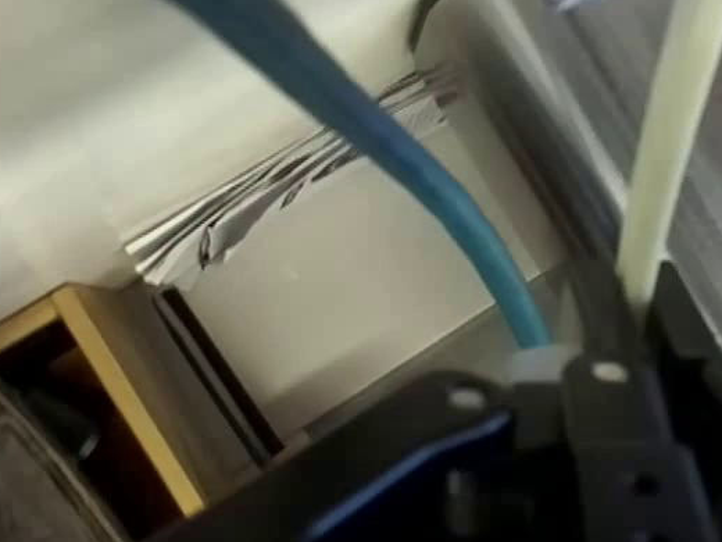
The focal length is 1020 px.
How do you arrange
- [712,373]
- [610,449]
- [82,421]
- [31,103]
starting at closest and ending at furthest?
[610,449] → [712,373] → [31,103] → [82,421]

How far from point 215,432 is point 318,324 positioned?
0.074m

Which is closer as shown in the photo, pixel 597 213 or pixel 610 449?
pixel 610 449

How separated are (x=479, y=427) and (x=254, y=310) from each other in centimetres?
37.9

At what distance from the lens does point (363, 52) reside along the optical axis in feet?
0.986

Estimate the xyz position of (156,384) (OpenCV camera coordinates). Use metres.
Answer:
(-0.081, 0.045, 0.416)

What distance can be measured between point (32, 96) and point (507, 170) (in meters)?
0.144

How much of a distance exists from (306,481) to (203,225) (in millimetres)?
291

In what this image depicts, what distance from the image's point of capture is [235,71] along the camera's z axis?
9.26 inches

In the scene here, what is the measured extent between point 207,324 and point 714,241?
29.0 centimetres

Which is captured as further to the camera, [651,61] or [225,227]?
[225,227]

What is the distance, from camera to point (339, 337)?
1.620ft

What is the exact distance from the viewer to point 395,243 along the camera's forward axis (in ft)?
1.625

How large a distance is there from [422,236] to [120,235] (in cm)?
17.9

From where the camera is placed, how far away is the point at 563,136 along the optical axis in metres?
0.253

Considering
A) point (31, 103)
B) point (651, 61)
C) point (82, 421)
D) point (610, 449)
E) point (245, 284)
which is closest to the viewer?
point (610, 449)

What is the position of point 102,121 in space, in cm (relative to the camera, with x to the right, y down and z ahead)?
(-5.3, -3.1, 21.2)

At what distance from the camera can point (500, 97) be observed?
0.260 metres

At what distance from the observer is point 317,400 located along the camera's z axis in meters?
0.493

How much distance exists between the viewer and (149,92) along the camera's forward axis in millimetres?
212

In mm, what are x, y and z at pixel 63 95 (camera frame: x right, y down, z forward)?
(-52, -31, 181)

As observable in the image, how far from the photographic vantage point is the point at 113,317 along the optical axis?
1.360ft

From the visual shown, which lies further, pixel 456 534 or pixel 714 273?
pixel 714 273
